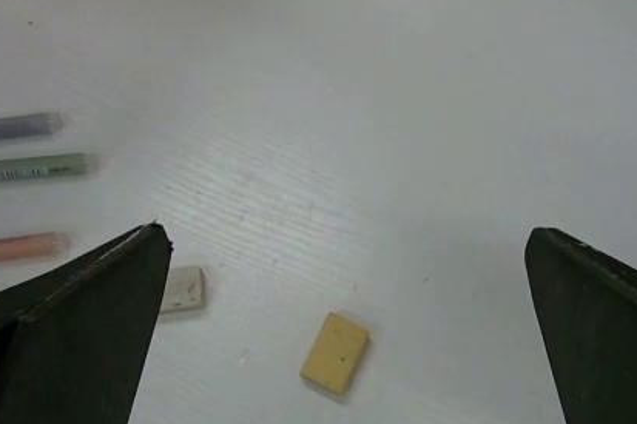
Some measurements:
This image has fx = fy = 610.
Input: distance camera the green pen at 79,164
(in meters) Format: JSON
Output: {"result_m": 0.327}
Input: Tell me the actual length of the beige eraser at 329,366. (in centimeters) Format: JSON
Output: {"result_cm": 3.2}
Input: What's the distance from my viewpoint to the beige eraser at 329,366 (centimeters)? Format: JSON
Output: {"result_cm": 28.2}
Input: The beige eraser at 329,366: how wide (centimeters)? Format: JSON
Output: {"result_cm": 2.2}
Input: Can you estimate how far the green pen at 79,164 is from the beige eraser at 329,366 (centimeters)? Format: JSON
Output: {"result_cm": 17.1}
